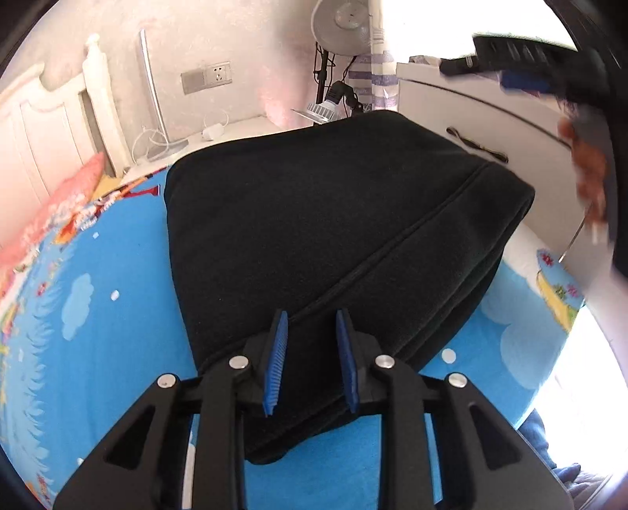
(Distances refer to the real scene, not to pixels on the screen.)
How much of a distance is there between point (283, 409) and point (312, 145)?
22.4cm

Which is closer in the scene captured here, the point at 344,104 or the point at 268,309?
the point at 268,309

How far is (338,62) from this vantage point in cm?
59.9

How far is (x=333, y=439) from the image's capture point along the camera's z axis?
11.4cm

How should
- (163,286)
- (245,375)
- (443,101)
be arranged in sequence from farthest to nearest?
(443,101), (163,286), (245,375)

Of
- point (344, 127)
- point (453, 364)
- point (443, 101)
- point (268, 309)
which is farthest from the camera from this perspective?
point (443, 101)

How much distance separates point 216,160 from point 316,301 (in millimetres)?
190

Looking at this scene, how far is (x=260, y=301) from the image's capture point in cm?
12.1

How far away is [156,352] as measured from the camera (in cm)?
15.4

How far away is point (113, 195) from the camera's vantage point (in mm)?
368

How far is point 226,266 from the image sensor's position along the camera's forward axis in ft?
0.464

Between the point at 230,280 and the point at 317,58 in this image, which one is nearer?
the point at 230,280

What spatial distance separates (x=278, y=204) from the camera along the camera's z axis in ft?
0.558

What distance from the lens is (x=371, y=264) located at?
0.121 metres

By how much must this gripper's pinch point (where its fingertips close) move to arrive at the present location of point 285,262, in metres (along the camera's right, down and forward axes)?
(-0.015, -0.033, 0.005)

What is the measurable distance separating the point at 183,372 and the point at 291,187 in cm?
16.2

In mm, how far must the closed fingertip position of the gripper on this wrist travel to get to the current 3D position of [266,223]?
72

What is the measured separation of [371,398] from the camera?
0.061 m

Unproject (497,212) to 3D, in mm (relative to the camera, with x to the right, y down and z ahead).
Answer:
(135, -34, 137)

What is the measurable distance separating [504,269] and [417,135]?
17.1 centimetres

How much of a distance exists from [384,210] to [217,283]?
0.372ft

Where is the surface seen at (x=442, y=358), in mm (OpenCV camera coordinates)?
(92, 71, 143)

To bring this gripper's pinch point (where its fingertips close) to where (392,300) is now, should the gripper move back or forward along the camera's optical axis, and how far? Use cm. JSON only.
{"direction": "back", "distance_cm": 2.2}

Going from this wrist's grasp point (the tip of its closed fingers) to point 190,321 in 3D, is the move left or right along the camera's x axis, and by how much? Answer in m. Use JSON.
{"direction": "left", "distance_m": 0.071}

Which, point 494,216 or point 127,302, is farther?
point 127,302

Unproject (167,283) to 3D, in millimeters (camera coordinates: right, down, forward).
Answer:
(-140, 23, 203)

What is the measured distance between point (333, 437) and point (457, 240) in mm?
137
